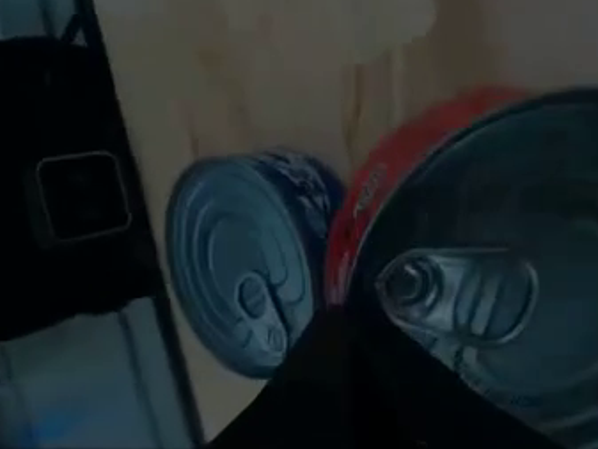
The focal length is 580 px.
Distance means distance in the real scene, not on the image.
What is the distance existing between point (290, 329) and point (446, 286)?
8.0 centimetres

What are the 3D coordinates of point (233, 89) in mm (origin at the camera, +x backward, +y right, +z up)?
(-241, -28, 56)

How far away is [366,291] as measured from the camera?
0.409 feet

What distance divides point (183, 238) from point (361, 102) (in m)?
0.090

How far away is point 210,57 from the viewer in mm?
248

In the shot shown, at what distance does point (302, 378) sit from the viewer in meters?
0.071

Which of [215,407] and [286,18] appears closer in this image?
[286,18]

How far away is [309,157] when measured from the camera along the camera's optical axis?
0.217 m

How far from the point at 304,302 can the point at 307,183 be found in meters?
0.040

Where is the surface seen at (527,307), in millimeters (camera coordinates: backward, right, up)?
(-137, 54, -20)

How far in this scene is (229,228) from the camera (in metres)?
0.212

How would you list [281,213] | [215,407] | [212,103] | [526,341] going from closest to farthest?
1. [526,341]
2. [281,213]
3. [212,103]
4. [215,407]

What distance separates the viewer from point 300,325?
0.196m

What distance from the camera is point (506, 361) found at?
0.457ft

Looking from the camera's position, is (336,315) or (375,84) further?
(375,84)

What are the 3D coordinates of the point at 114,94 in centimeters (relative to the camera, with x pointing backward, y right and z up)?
(-31.4, -10.1, 7.1)

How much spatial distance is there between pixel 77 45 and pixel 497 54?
0.245 meters

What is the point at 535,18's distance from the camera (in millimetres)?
152

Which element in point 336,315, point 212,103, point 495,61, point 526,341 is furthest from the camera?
point 212,103

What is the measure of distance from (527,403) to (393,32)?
115 mm

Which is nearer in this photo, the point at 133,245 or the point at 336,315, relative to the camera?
the point at 336,315

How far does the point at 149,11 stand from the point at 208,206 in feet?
0.380

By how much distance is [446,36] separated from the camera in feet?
0.559
